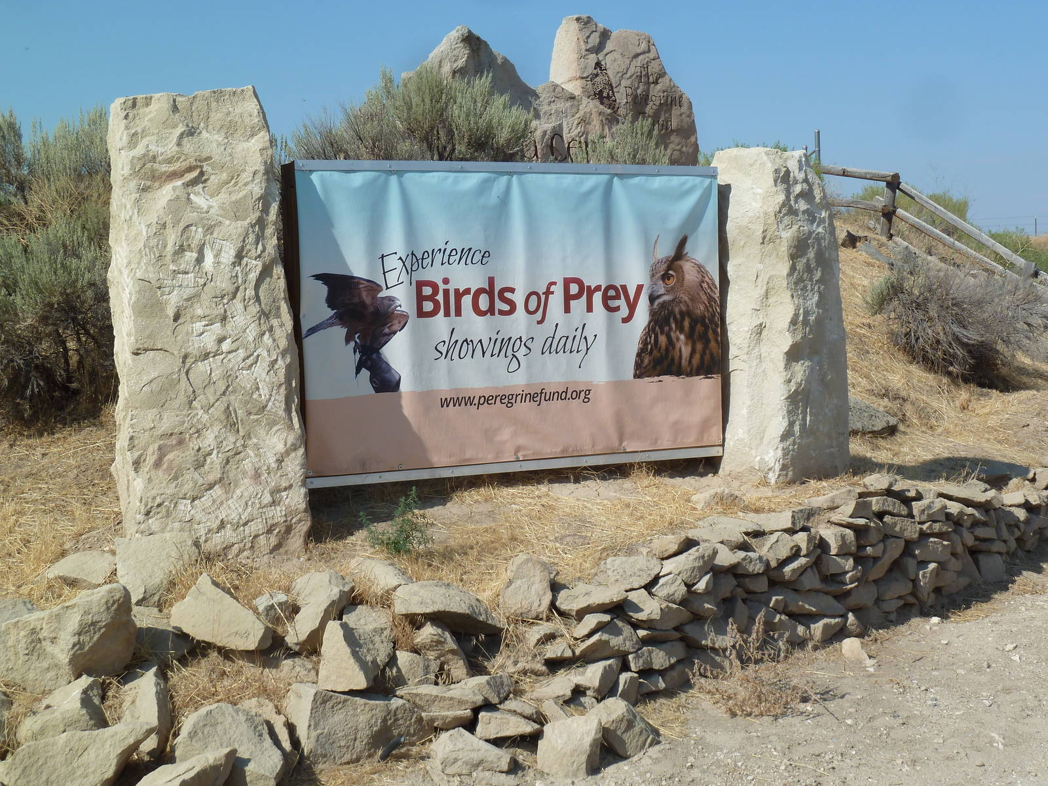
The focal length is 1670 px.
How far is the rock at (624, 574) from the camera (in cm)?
675.0
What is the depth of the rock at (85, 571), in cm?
730.0
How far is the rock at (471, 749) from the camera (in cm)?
545.0
